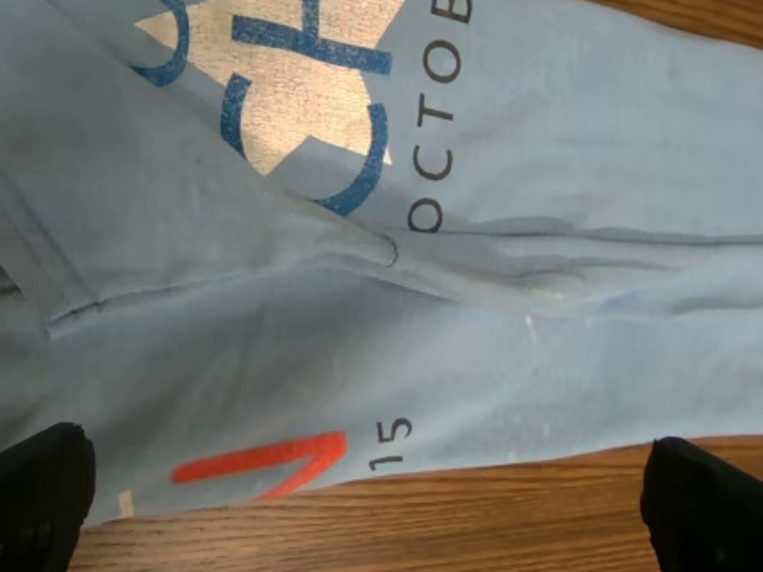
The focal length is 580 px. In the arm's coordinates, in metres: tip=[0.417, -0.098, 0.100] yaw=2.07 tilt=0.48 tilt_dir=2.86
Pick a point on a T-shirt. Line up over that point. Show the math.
T-shirt: pixel (412, 221)
Spot straight below the gripper: (265, 319)
Error right in the picture ≈ 0.055 m
Error up in the picture ≈ 0.030 m
Picture right, in the arm's axes = (cos(yaw), sin(yaw)) = (cos(2.07), sin(2.07)) = (-0.479, 0.878)
Picture up, in the arm's axes = (-sin(yaw), cos(yaw)) = (-0.878, -0.479)
Move = error right × picture right + error up × picture up = 0.055 × (-0.479, 0.878) + 0.030 × (-0.878, -0.479) = (-0.053, 0.034) m
Target = tip + move = (0.417, -0.098) + (-0.053, 0.034) = (0.364, -0.064) m
Length of the move = √((-0.053)² + 0.034²) = 0.063 m
Already lined up (within 0.02 m)? 0.063 ≥ 0.02, so no
